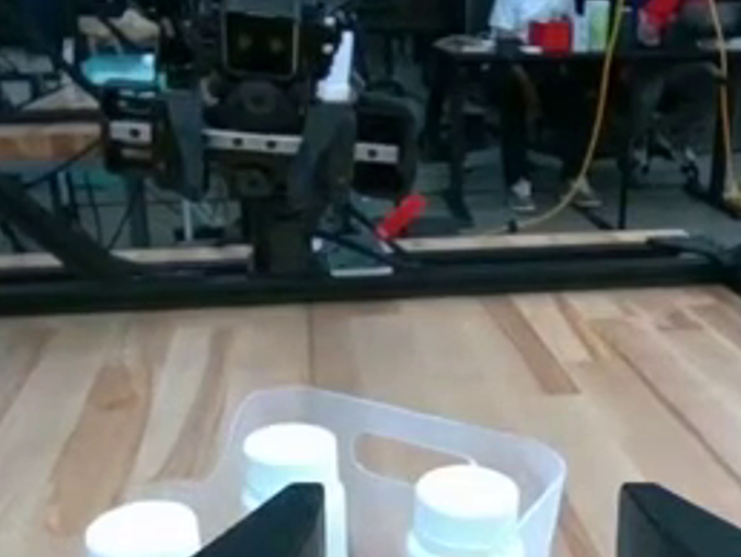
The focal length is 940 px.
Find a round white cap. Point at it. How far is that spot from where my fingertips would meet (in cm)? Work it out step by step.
Where the fingertips would meet: at (494, 540), depth ≈ 10.9 cm
Round white cap: at (469, 498), depth ≈ 31.8 cm
Forward = object depth − fingertip depth = 31.8 − 10.9 = 20.9 cm
Right of the fingertips ≈ 1.2 cm
Down from the fingertips ≈ 2.1 cm
Distance = √(forward² + right² + down²) = √(20.9² + 1.2² + 2.1²) = 21.0 cm
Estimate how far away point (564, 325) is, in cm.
69.8
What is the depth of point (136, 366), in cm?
63.2
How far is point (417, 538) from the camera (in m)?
0.319
